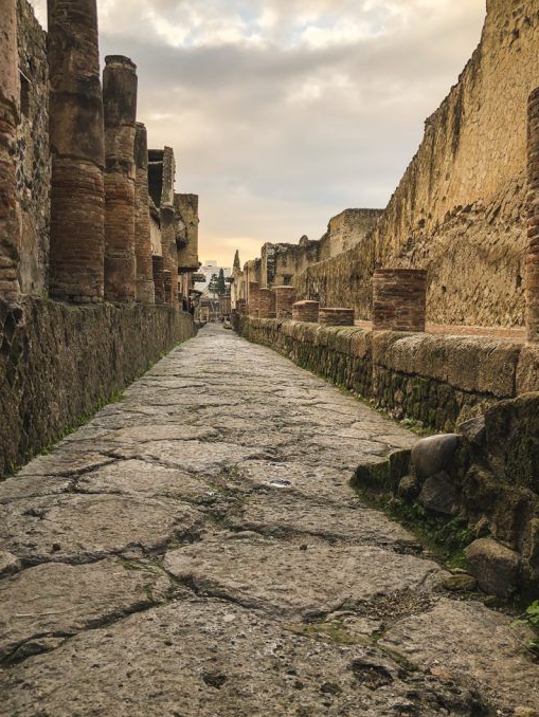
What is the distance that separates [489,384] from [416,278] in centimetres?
328

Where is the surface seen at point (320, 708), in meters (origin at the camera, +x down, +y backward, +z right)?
(0.70, -1.26, 0.10)

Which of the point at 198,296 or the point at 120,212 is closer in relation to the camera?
the point at 120,212

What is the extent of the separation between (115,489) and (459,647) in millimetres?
1671

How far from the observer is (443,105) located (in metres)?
9.71

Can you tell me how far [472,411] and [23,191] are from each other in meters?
4.13

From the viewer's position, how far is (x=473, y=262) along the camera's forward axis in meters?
8.09

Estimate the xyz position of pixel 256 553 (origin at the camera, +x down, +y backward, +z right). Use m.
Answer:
(0.64, -2.06, -0.04)

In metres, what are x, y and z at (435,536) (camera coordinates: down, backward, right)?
(0.63, -2.24, 0.59)

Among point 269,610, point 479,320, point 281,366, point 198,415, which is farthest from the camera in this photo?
point 281,366

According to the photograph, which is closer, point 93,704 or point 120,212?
point 93,704

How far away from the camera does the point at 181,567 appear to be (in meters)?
1.92

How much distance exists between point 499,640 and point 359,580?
0.45 m

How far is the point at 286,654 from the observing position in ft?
4.76

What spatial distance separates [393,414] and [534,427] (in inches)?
122

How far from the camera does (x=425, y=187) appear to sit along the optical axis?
10.3 metres

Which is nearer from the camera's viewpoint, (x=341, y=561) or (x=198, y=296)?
(x=341, y=561)

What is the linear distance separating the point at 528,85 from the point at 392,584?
22.4 feet

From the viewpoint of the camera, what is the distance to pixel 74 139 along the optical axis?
241 inches

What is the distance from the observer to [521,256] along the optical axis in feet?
22.4

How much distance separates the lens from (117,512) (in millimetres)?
2410

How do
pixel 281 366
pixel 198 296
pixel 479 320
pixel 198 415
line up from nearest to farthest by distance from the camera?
pixel 198 415, pixel 479 320, pixel 281 366, pixel 198 296

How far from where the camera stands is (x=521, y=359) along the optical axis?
3001mm
